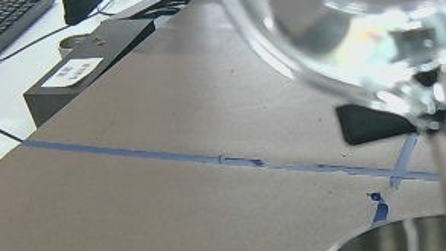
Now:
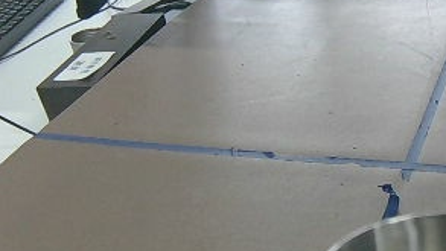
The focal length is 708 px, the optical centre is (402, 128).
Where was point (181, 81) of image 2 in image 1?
[170, 88]
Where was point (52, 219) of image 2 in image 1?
[37, 228]
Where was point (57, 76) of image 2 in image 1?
[44, 83]
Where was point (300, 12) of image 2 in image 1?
hidden
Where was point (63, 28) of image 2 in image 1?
[51, 34]
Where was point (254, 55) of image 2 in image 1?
[243, 61]
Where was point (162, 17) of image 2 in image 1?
[151, 23]
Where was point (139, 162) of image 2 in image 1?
[126, 169]
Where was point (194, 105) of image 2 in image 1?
[182, 112]
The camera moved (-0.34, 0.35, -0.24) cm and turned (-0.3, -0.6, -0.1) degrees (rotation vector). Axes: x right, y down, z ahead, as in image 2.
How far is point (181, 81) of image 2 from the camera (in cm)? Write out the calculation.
In image 1: (170, 88)
Lens distortion: small
Corrected for the turn = (170, 88) rotated by (0.3, 0.6, 0.1) degrees = (178, 84)
Disparity in x = 178 - 181 = -3 px, too small to triangulate
Estimated depth: about 81.0 cm
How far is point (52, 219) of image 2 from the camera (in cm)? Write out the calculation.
In image 1: (37, 228)
Lens distortion: small
Corrected for the turn = (37, 228) rotated by (0.3, 0.6, 0.1) degrees = (46, 223)
Disparity in x = 46 - 52 = -6 px, too small to triangulate
Estimated depth: about 60.9 cm
